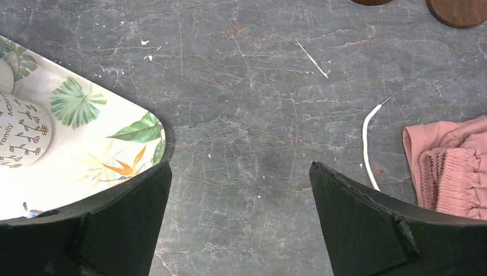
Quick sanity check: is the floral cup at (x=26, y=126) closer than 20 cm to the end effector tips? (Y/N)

N

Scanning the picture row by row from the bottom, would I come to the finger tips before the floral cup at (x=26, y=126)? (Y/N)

Y

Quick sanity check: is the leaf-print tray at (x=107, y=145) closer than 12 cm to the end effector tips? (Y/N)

N

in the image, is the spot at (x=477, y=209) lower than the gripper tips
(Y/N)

Y

